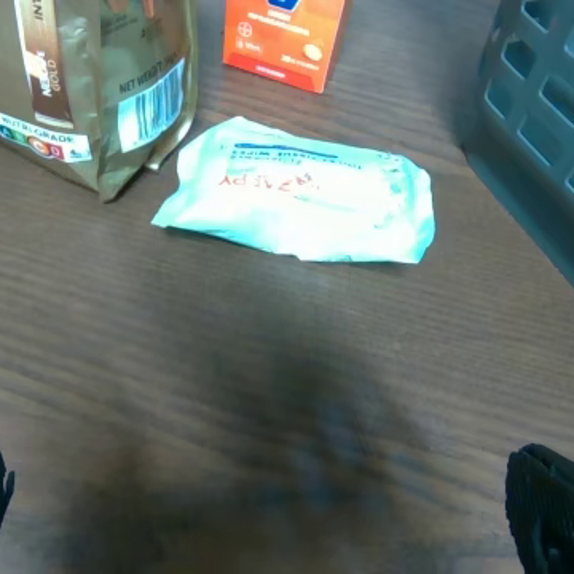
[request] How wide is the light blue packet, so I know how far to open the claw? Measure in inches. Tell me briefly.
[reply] I'd put it at 2.2 inches.
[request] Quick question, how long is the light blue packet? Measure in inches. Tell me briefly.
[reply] Around 5.0 inches long.
